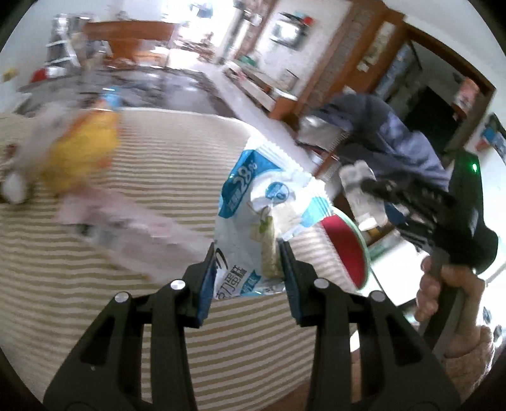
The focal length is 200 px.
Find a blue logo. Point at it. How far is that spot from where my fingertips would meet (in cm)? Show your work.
Where the fingertips would meet: pixel (251, 250), depth ≈ 13.1 cm
Blue logo: pixel (276, 192), depth ≈ 9.9 cm
Forward = object depth - fingertip depth = 9.9 - 13.1 = -3.2 cm
Right of the fingertips ≈ 1.3 cm
Down from the fingertips ≈ -3.9 cm
Straight-line distance = √(forward² + right² + down²) = √((-3.2)² + 1.3² + (-3.9)²) = 5.2 cm
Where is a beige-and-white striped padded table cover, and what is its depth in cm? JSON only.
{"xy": [250, 354], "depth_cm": 13.7}
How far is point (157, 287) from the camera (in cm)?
14.8
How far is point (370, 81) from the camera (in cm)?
154.7
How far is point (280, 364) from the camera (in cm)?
13.7
